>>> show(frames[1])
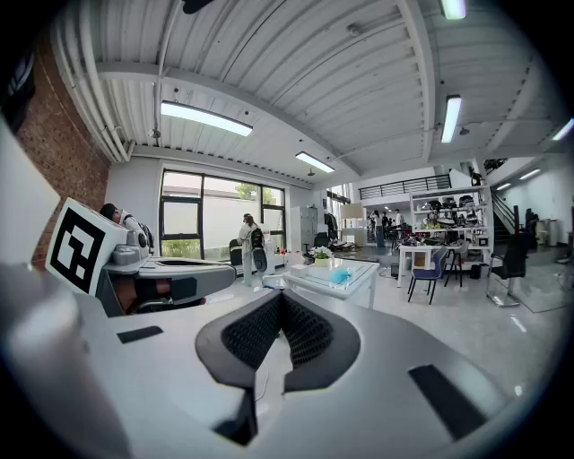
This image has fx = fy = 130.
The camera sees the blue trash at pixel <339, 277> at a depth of 0.91 metres.
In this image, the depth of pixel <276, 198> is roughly 4.55 metres.
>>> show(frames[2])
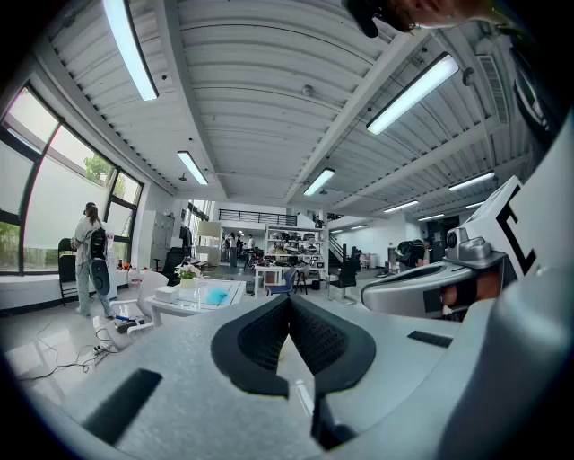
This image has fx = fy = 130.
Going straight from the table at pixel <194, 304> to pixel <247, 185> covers 3.55 metres.
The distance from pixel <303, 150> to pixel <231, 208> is 4.28 metres.
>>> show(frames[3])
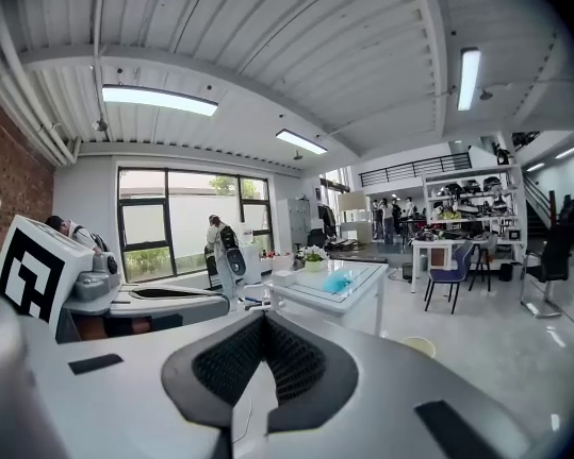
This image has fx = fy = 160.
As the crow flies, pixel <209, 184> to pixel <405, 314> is 4.24 metres.
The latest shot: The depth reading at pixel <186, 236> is 2.93 metres.
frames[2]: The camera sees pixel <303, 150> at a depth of 2.29 metres.
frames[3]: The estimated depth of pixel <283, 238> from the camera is 4.28 metres.
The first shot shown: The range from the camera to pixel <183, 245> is 2.73 metres.
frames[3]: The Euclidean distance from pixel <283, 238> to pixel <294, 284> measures 3.26 metres.
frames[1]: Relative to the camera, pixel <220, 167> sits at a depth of 3.03 metres.
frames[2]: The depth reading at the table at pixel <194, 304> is 0.71 metres.
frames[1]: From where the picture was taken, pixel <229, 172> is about 3.18 metres away.
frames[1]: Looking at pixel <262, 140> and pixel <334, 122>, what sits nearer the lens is pixel <334, 122>.
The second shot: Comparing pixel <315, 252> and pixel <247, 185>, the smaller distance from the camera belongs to pixel <247, 185>.
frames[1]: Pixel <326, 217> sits 5.35 metres from the camera.
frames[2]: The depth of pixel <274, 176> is 3.25 metres.
